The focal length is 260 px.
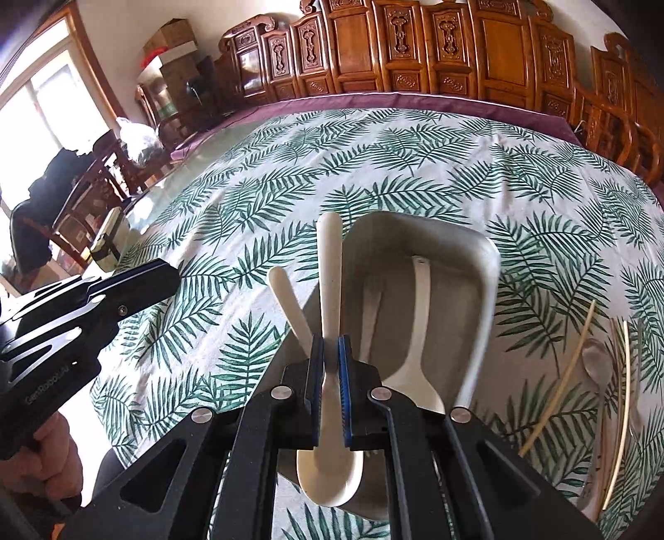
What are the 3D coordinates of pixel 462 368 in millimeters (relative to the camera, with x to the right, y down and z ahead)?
(102, 68, 170)

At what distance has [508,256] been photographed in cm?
21.4

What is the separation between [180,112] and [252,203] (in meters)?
1.524

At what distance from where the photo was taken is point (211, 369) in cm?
22.2

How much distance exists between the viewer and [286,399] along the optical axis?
0.246 feet

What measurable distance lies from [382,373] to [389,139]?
385 millimetres

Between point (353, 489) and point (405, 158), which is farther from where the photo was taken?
point (405, 158)

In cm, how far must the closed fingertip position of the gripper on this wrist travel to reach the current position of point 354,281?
10.8

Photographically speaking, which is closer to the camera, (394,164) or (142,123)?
(394,164)

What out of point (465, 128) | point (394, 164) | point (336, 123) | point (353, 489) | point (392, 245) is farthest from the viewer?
point (336, 123)

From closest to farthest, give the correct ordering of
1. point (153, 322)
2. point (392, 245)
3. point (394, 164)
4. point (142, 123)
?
point (392, 245), point (153, 322), point (394, 164), point (142, 123)

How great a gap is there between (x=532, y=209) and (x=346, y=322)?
273 millimetres

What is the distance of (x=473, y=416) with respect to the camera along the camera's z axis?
0.063m

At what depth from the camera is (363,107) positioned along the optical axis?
2.691ft

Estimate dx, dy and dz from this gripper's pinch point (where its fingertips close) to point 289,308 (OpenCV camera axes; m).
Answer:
(-0.027, -0.020, 0.027)

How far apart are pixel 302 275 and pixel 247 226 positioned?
0.134 metres

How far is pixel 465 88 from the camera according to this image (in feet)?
2.460

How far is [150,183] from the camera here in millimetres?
1292

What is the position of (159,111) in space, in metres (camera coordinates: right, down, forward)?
(-1.185, -1.171, 1.181)

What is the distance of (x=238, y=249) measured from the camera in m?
0.312

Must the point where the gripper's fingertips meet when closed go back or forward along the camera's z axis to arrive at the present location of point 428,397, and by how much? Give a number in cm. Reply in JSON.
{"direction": "forward", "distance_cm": 2.5}

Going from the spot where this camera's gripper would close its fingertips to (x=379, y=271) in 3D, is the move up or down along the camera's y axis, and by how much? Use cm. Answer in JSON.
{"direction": "up", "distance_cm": 4.5}

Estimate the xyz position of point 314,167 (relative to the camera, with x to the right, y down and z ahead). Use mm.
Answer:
(-26, -183, 386)

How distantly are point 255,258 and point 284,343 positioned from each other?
159 millimetres

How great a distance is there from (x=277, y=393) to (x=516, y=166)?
1.411ft

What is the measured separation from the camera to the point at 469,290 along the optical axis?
0.202 meters

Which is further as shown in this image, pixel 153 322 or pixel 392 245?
pixel 153 322
